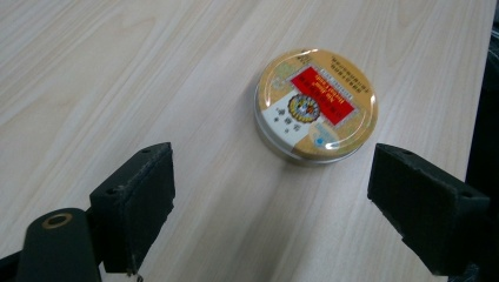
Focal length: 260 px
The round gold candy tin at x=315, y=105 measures 70 mm across.
